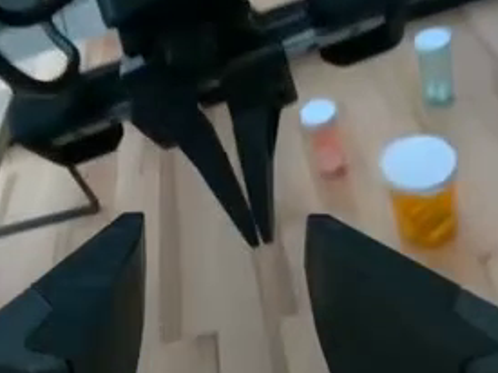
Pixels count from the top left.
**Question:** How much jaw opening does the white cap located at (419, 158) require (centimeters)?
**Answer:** 4.2 centimeters

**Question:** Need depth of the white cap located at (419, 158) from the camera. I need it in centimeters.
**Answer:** 36.2 centimeters

